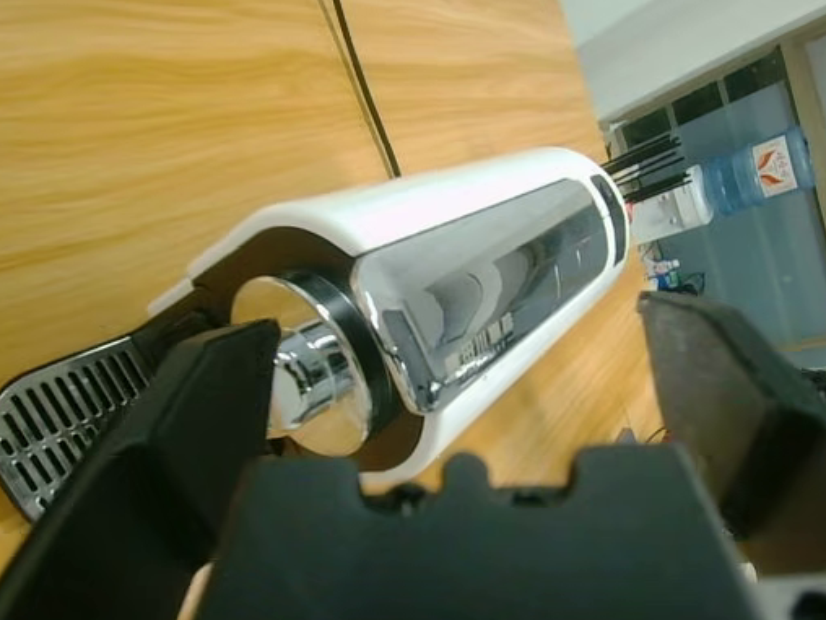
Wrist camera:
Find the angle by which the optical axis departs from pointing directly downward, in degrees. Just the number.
46

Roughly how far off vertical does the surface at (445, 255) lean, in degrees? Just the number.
74

